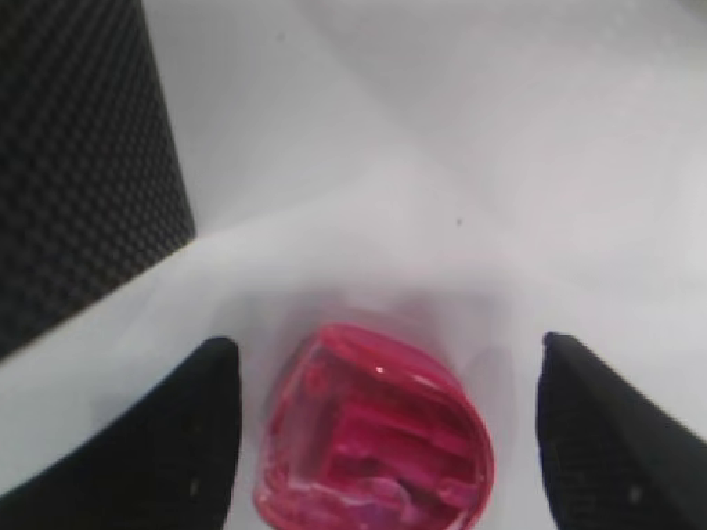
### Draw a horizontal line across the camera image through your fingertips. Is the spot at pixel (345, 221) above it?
yes

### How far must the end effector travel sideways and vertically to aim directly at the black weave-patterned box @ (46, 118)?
1.4 in to the left; 2.2 in up

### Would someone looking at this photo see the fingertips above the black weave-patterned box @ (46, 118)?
no

